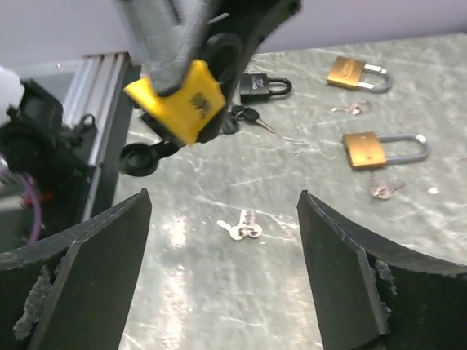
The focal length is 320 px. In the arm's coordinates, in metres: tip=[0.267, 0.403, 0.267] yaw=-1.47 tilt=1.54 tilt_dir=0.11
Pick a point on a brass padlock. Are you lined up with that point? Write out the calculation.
Brass padlock: at (365, 151)
Where the gripper would land, going straight down: (252, 320)
Offset right in the picture ~ 0.162 m
Offset up in the picture ~ 0.209 m
Picture right, in the arm's axes = (cos(yaw), sin(yaw)) = (cos(-1.47), sin(-1.47)) = (0.101, -0.995)
Picture up, in the arm's axes = (-sin(yaw), cos(yaw)) = (0.995, 0.101)
Move = offset right * picture right + offset up * picture up = 0.162 * (0.101, -0.995) + 0.209 * (0.995, 0.101) = (0.224, -0.140) m
Target = tip + move = (0.267, 0.403) + (0.224, -0.140) = (0.491, 0.263) m
Distance to move = sqrt(0.224**2 + (-0.140)**2) = 0.264 m
Lined up (within 0.02 m)? 0.264 >= 0.02, so no
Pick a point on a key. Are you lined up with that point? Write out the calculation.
Key: at (249, 114)
Where the gripper would land, going straight down: (252, 320)
Offset right in the picture ~ 0.003 m
Offset up in the picture ~ 0.296 m
Picture right, in the arm's axes = (cos(yaw), sin(yaw)) = (cos(-1.47), sin(-1.47)) = (0.101, -0.995)
Picture up, in the arm's axes = (-sin(yaw), cos(yaw)) = (0.995, 0.101)
Move = offset right * picture right + offset up * picture up = 0.003 * (0.101, -0.995) + 0.296 * (0.995, 0.101) = (0.295, 0.027) m
Target = tip + move = (0.267, 0.403) + (0.295, 0.027) = (0.562, 0.430) m
Distance to move = sqrt(0.295**2 + 0.027**2) = 0.296 m
Lined up (within 0.02 m)? 0.296 >= 0.02, so no
